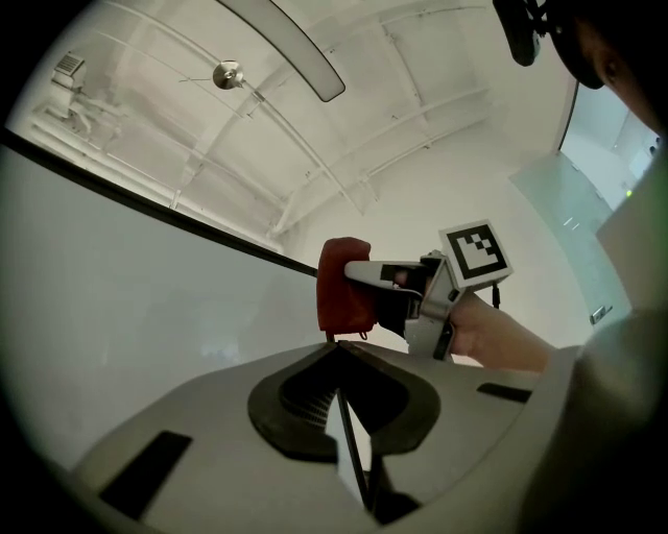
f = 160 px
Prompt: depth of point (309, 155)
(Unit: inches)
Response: Approximately 69.2 in

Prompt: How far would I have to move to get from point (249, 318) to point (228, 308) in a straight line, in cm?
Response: Approximately 3.1 cm

